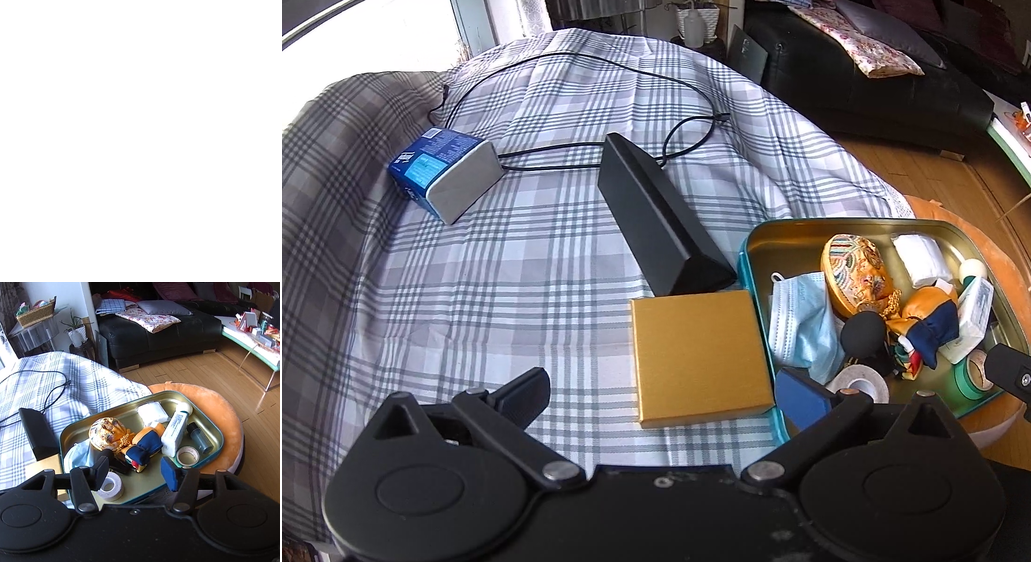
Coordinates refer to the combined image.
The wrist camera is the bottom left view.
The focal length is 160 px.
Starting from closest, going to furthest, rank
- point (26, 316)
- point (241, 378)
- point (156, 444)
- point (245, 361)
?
point (156, 444), point (26, 316), point (241, 378), point (245, 361)

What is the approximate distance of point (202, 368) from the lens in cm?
115.9

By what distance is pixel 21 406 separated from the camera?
1.449ft

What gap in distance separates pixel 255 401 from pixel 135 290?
210.4cm

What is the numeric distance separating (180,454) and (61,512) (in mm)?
272

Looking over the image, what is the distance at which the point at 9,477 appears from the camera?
280 millimetres

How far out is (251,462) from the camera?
65.0 centimetres

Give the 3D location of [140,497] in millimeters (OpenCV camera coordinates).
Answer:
(2, 118, 233)

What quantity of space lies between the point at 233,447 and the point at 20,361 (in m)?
0.94

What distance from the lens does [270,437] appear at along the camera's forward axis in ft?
2.36

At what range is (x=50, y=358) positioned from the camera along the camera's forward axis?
655mm

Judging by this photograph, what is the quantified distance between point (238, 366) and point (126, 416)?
1.30 meters

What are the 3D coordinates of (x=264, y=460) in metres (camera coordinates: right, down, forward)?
(0.651, 0.198, 0.642)

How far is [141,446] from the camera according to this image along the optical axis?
0.916 ft

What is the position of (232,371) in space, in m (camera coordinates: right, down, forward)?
(0.772, -0.422, 1.136)

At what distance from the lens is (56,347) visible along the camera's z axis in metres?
1.06

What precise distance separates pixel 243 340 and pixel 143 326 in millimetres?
802

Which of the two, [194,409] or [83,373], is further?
[83,373]

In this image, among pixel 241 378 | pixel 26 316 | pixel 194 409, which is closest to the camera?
pixel 194 409

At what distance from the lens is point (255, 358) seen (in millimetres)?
1212

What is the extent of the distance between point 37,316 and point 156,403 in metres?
0.86

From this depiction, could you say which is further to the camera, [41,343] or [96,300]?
[96,300]

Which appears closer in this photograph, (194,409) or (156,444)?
(156,444)
